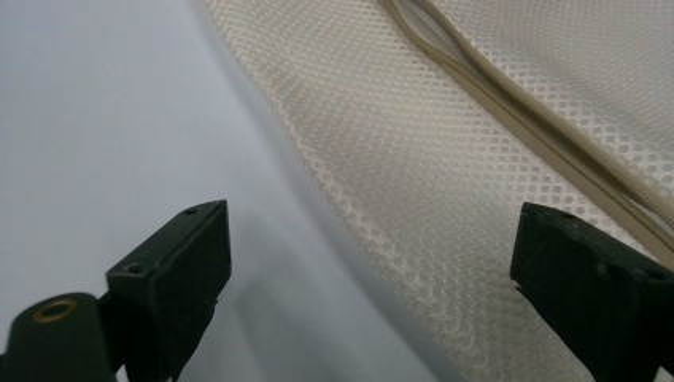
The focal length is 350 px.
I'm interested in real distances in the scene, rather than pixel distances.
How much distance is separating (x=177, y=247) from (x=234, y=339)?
0.049 metres

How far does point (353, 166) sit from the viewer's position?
4.75 inches

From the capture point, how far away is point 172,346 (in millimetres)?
63

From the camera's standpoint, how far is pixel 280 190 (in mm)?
126

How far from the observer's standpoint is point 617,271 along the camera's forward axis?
60 millimetres

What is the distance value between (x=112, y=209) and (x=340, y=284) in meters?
0.083

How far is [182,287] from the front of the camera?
66mm

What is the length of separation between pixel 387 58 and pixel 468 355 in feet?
0.386

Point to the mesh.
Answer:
(414, 198)

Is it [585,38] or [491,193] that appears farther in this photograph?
[585,38]

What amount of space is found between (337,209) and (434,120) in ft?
0.188

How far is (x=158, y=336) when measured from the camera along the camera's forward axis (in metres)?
0.059

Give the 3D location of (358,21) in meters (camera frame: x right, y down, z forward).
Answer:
(0.010, -0.077, 0.157)

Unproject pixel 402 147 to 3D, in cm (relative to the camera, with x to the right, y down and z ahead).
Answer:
(2.5, -1.6, 12.9)

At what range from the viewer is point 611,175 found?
11.4 cm

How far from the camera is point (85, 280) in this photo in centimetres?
10.8

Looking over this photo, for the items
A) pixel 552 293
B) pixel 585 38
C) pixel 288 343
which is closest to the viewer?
pixel 552 293

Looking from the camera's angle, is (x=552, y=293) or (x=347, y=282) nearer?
(x=552, y=293)
